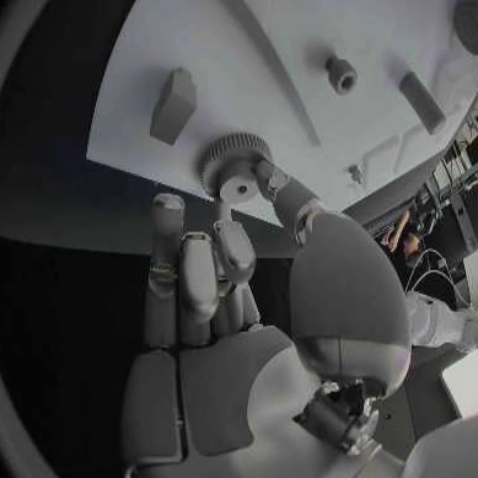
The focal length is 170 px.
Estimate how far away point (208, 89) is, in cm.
7.4
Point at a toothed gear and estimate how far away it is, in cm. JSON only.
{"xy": [231, 148], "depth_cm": 10.0}
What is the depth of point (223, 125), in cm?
9.7
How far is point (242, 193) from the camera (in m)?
0.127
